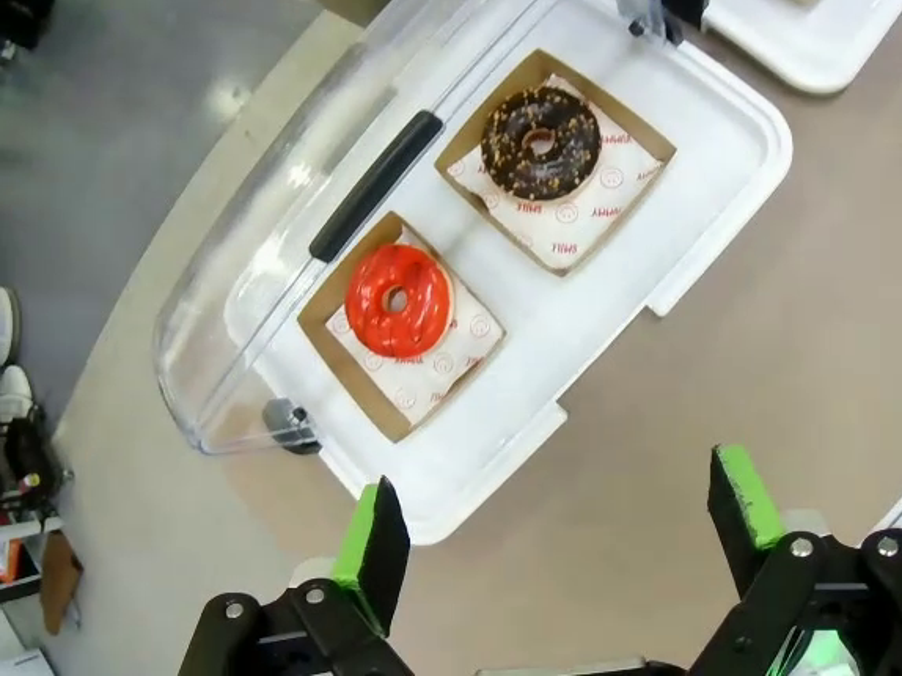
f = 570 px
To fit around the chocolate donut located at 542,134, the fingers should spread 91 mm.
